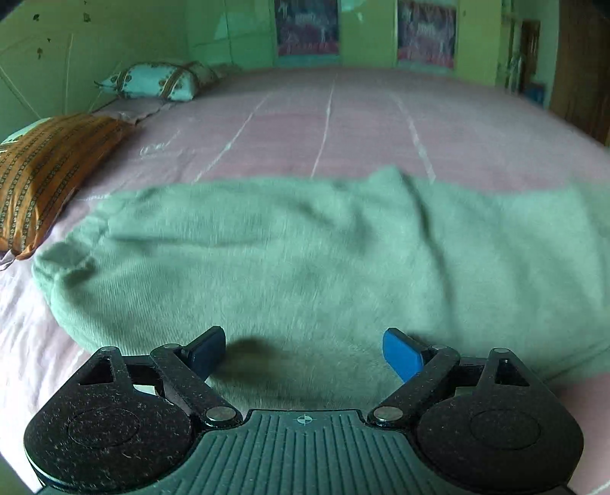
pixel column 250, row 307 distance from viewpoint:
189 millimeters
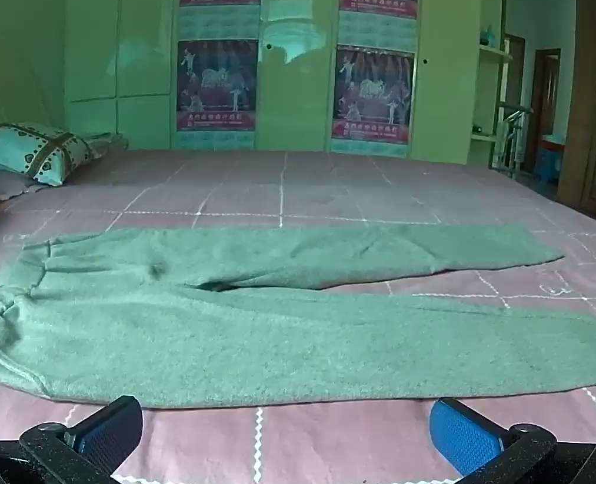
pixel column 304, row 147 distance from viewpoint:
2091 millimeters
